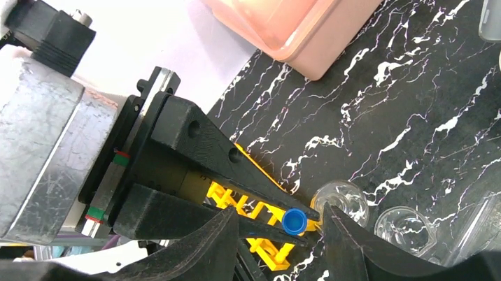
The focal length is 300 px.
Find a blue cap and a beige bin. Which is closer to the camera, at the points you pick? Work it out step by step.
Blue cap: at (294, 221), depth ≈ 15.0 cm
Beige bin: at (302, 31), depth ≈ 40.1 cm
Depths: 15.0 < 40.1
Answer: blue cap
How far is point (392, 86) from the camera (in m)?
0.43
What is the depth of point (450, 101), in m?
0.39
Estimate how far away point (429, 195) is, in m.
0.38
